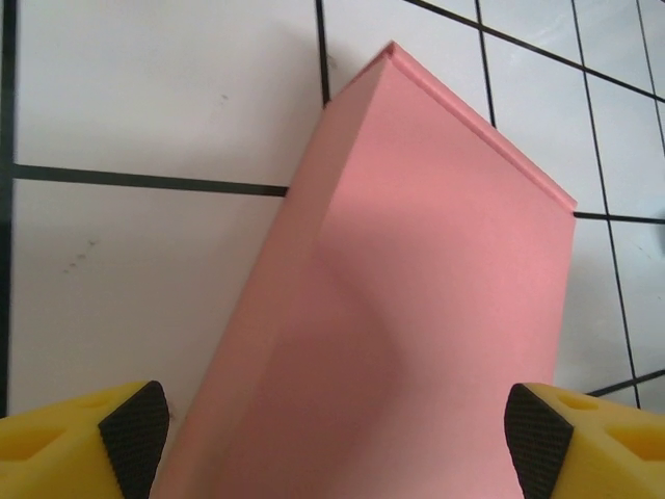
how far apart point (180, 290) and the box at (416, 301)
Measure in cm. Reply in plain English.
They're about 7.0 centimeters apart.

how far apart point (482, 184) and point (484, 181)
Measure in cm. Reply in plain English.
They're about 0.2 centimeters apart.

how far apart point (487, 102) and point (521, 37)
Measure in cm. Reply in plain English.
They're about 6.0 centimeters apart.

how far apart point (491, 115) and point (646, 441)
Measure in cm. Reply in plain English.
They're about 17.8 centimeters apart.

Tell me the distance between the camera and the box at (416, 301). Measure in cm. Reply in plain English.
Its depth is about 11.7 centimeters.

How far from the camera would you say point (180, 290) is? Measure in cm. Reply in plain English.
The depth is 12.4 centimeters.

